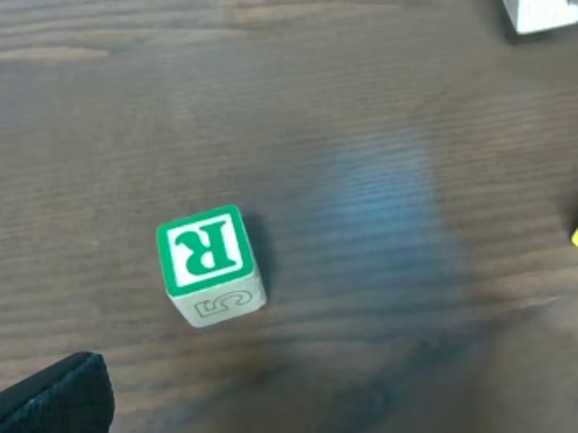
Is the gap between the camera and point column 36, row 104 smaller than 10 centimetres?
No.
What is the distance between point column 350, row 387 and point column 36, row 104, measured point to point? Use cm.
20.6 centimetres.
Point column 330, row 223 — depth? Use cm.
22.4 centimetres.
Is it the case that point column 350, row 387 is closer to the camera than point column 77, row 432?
No.
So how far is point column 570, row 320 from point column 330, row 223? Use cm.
10.1 centimetres.
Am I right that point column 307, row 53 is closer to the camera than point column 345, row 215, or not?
No.
